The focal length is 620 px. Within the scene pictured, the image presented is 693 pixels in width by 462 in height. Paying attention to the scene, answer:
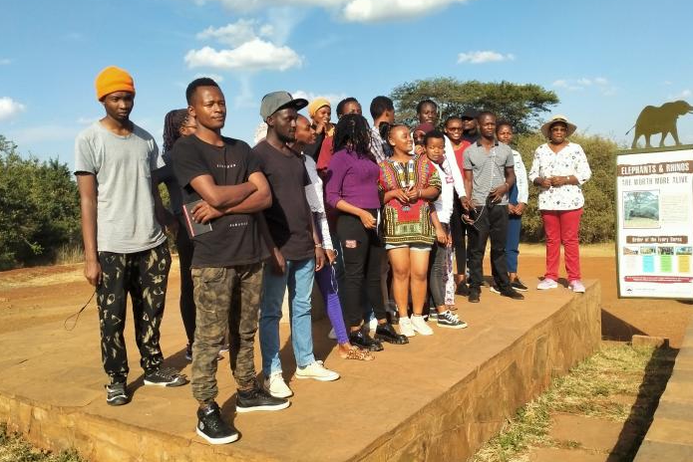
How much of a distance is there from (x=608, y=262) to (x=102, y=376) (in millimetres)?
12077

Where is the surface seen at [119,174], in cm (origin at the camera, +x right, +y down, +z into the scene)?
(-121, -30, 331)

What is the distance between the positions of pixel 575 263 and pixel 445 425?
11.3ft

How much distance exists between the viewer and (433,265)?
195 inches

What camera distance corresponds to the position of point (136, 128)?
11.3 ft

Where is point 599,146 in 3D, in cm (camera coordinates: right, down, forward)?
(705, -234, 1713)

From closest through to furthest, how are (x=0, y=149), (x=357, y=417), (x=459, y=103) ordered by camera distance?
(x=357, y=417)
(x=0, y=149)
(x=459, y=103)

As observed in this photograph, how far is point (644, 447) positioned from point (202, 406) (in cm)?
211

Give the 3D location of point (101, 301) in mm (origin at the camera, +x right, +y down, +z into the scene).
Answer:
(-1314, 377, 3323)

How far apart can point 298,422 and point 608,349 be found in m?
5.14

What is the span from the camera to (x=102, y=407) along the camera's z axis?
3304 mm

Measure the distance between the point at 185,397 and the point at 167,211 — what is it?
108cm

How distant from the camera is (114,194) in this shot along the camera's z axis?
10.8 feet

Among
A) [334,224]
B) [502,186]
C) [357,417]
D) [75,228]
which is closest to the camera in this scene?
[357,417]

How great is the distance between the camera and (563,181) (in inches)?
237

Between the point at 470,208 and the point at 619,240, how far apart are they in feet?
6.58

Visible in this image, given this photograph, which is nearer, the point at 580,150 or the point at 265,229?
the point at 265,229

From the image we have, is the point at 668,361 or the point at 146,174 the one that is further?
the point at 668,361

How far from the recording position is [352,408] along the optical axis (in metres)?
3.10

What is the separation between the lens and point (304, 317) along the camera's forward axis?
3.62 metres

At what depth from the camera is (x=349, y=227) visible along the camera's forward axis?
13.7ft

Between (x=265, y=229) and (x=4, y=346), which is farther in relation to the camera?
(x=4, y=346)

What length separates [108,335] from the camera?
3.36m
